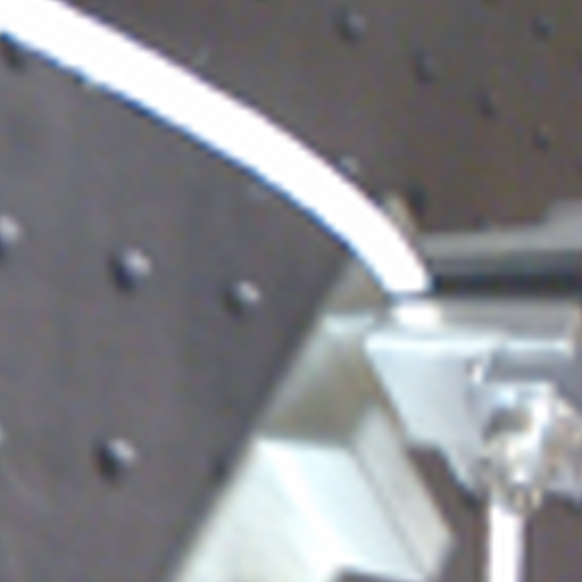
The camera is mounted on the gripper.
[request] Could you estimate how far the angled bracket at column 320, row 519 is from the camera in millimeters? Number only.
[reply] 183
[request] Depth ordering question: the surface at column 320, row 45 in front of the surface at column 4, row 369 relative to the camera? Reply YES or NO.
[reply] NO
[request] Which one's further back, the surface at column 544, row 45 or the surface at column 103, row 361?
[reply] surface at column 544, row 45
